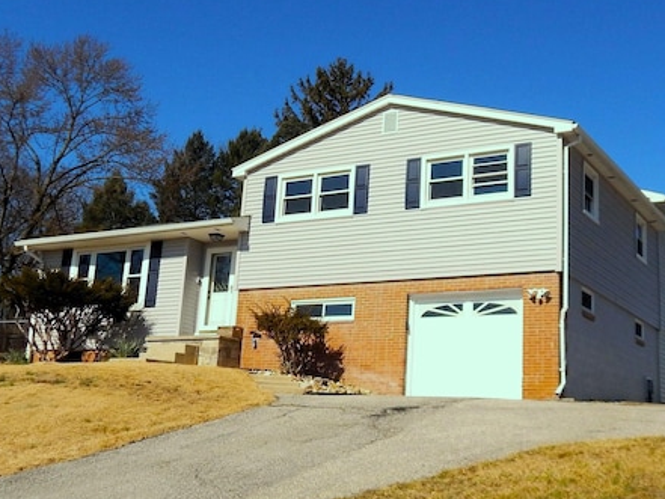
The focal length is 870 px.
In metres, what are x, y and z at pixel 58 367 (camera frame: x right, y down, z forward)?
(-5.38, 2.31, 17.15)

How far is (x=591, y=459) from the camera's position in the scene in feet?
28.8

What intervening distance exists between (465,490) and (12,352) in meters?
17.2

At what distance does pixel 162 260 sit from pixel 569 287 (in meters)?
10.6

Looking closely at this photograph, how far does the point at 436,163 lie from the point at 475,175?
98 centimetres

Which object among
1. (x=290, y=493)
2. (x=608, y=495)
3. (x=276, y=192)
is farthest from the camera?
(x=276, y=192)

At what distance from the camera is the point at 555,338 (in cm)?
1575

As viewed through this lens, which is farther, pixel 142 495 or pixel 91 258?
pixel 91 258

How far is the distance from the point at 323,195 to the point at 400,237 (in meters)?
2.41

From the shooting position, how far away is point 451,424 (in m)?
11.8

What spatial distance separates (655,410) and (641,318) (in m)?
7.81

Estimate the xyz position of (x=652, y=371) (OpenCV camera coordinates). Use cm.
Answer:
(788, 301, 2102)

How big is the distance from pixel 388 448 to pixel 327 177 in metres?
10.1

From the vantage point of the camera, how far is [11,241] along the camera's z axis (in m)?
38.8

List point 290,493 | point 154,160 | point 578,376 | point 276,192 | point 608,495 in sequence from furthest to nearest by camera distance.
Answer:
point 154,160 > point 276,192 > point 578,376 > point 290,493 > point 608,495

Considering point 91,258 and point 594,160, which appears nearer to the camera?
point 594,160

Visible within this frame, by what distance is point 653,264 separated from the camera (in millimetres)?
21980

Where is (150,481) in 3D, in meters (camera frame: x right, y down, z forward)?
(-2.07, 2.64, 9.87)

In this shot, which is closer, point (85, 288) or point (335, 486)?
point (335, 486)

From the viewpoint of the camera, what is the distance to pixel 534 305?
16.1 metres

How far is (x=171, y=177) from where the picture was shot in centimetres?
3897

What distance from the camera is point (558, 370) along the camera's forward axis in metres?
15.6

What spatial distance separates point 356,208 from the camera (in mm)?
18903
